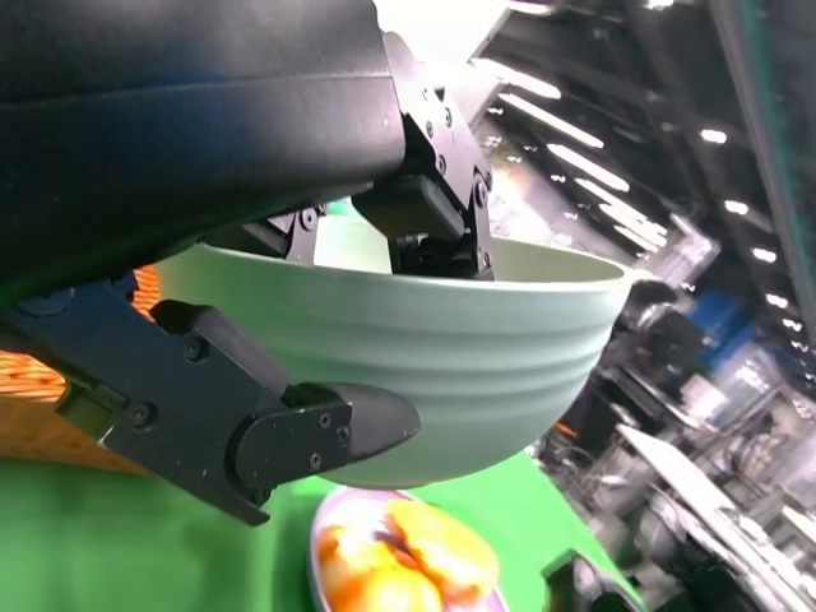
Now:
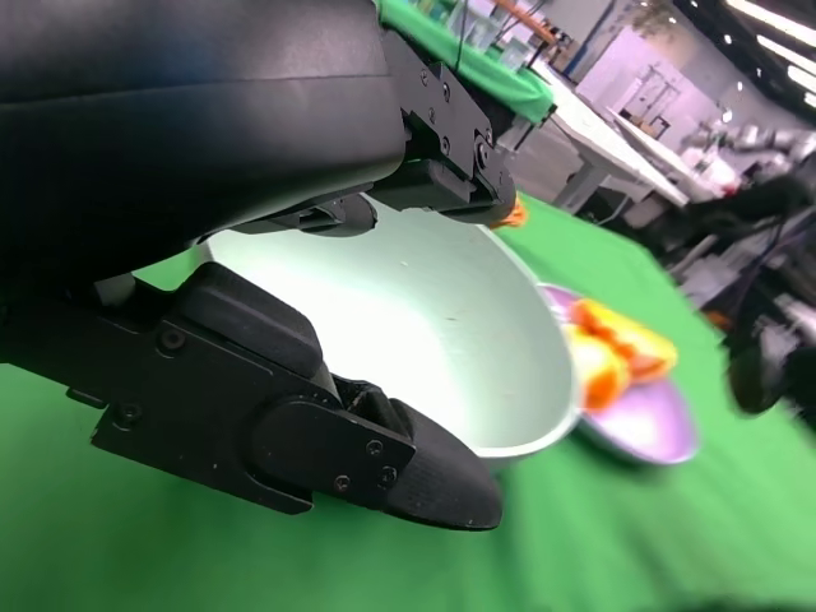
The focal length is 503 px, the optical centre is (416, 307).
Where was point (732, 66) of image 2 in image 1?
[560, 198]
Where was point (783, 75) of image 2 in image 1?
[598, 209]
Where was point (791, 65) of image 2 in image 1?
[603, 202]
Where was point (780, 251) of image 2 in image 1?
[608, 367]
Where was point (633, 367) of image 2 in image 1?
[446, 596]
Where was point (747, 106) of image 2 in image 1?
[574, 231]
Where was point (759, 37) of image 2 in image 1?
[577, 179]
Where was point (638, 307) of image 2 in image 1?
[471, 473]
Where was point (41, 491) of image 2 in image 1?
out of view
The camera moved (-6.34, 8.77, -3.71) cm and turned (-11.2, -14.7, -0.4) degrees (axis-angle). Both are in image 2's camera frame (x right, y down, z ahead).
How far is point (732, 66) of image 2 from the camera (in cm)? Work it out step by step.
In image 1: (560, 198)
Lens distortion: small
With the camera's turn undone = (560, 198) rotated by (11.2, 14.7, 0.4) degrees = (733, 69)
Parallax in y = 69 - 66 = 3 px, too small to triangulate
Depth by eye ≈ 448.4 cm
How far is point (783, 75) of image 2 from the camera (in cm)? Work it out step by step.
In image 1: (598, 209)
Lens distortion: small
With the camera's turn undone = (598, 209) rotated by (11.2, 14.7, 0.4) degrees = (784, 79)
Parallax in y = 79 - 75 = 4 px, too small to triangulate
Depth by eye ≈ 430.4 cm
